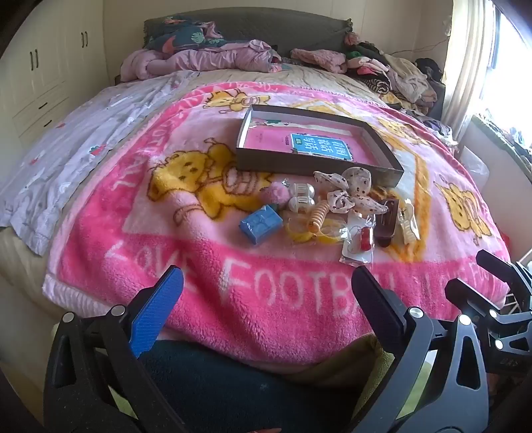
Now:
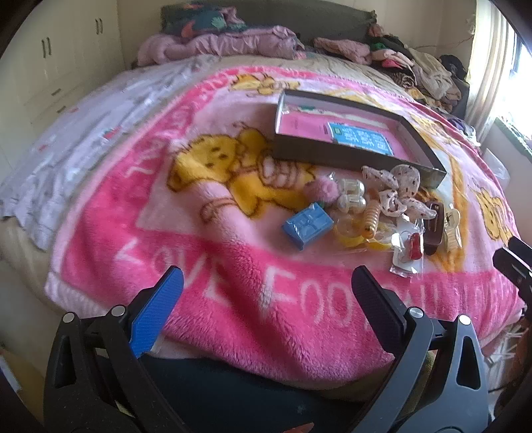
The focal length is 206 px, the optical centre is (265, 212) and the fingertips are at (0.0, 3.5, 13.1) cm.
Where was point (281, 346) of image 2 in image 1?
[239, 324]
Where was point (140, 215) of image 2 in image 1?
[125, 222]
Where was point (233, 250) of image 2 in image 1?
[198, 245]
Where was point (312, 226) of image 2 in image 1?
[263, 224]
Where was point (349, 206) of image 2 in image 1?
[299, 206]
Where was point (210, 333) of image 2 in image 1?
[180, 312]
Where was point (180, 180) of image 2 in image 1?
[158, 191]
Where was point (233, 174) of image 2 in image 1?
[201, 184]
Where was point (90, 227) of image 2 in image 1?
[83, 232]
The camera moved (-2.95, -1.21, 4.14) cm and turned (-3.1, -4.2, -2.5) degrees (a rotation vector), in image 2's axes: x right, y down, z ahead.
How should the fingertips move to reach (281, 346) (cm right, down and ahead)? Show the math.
Match in image 1: (239, 324)
Lens distortion: too large to triangulate
Depth by eye ~ 14.2 cm
Right of the camera ~ 1.3 cm
Down from the camera ~ 10.9 cm
Offset = (right, down, depth) - fingertips = (1.3, 10.9, 14.2) - (0.0, 3.5, 13.1) = (1.3, 7.4, 1.1) cm
Would the fingertips close on that exact spot? no
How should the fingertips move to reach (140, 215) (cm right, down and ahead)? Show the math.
Match in image 1: (125, 222)
Lens distortion: significant, but it mostly cancels in the depth
Without the rotation = (125, 222) rotated by (3.1, 4.2, 2.5) degrees = (146, 205)
Parallax in y = 205 - 215 = -10 px
Pixels from centre = 205 - 212 = -7 px
Depth = (focal length * move down - pixels from centre * move ahead) / parallax = (206 * (-1.21) - (-7) * 4.14) / (-10) = (-249.26 - (-28.98)) / (-10) = -220.28 / (-10) = 22.0 cm
Right of the camera ~ -15.4 cm
Down from the camera ~ 0.4 cm
Offset = (right, down, depth) - fingertips = (-15.4, 0.4, 22.0) - (0.0, 3.5, 13.1) = (-15.4, -3.1, 8.9) cm
Would the fingertips close on that exact spot? no
